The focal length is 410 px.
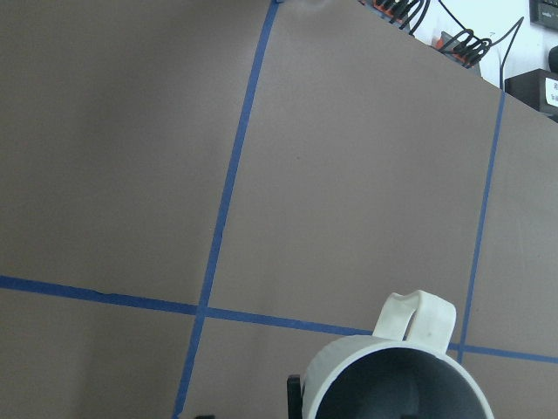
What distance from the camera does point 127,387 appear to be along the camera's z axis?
37.8 cm

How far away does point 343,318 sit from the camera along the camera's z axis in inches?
19.30

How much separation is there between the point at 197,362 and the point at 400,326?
0.256 meters

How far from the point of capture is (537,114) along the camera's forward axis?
672 millimetres

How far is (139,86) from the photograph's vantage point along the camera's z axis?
388mm

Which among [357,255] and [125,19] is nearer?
[125,19]

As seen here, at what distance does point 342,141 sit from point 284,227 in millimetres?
130

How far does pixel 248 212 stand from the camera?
436 millimetres

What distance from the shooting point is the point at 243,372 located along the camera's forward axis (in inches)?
16.97

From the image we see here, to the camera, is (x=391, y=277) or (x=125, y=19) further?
(x=391, y=277)

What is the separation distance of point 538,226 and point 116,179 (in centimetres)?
65.3

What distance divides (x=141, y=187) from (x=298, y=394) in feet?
0.850

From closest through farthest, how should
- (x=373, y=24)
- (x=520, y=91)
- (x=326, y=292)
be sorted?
1. (x=326, y=292)
2. (x=373, y=24)
3. (x=520, y=91)

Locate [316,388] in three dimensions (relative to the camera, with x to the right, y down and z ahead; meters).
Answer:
(0.017, 0.083, 0.191)

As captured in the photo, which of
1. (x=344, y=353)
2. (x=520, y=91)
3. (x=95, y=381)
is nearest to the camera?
(x=344, y=353)

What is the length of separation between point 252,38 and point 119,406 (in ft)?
1.287

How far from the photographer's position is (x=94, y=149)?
369mm

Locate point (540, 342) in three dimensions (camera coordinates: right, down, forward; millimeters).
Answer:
(432, 216, 668)

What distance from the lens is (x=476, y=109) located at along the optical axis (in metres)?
0.604

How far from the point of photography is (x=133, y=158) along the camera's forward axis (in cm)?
38.4

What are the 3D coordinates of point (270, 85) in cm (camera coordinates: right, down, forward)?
(-1.0, -14.1, 45.0)

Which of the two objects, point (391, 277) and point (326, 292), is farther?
point (391, 277)

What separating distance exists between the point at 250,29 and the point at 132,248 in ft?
0.860
